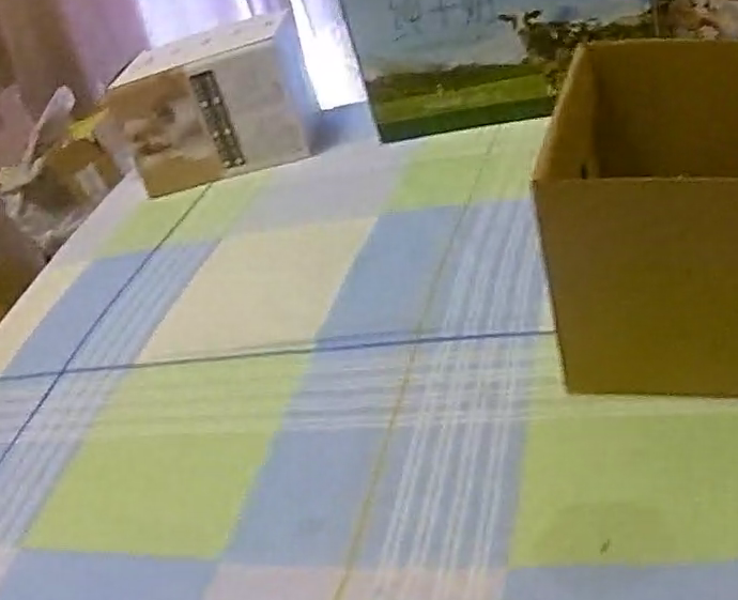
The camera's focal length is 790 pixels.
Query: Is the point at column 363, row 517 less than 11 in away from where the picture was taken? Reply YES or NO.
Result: NO.
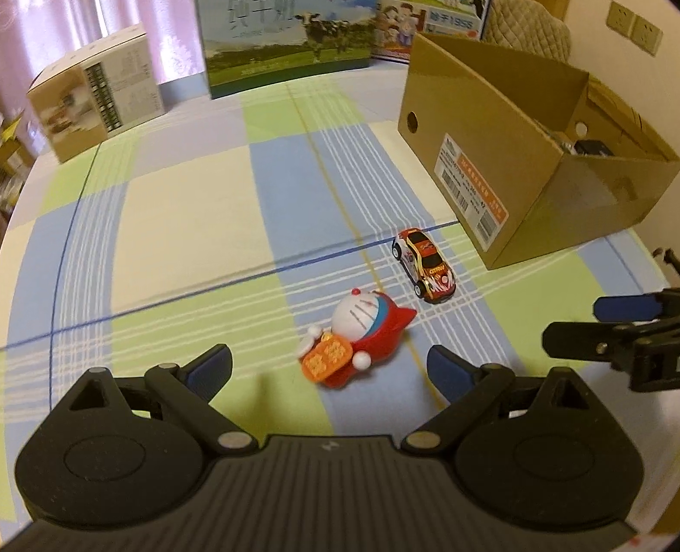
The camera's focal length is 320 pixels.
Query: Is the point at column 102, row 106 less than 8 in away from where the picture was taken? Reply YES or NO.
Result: NO.
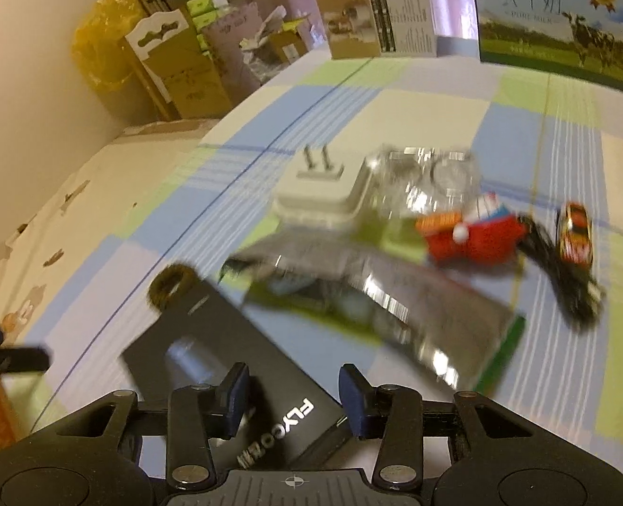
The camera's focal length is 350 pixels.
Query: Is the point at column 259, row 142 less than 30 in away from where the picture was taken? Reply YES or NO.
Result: YES.
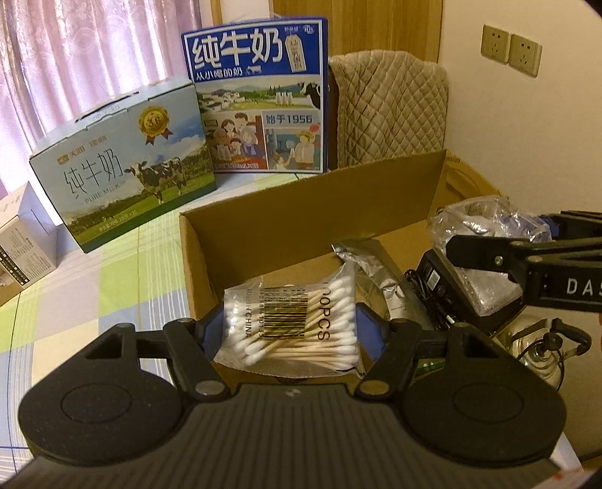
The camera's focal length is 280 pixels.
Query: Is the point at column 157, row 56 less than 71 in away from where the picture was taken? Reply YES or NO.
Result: YES.
